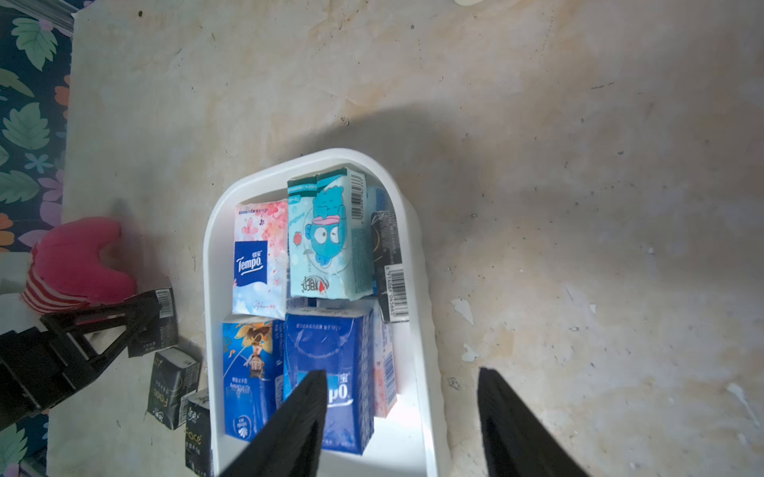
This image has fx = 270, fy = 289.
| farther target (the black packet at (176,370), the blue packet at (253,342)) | the black packet |
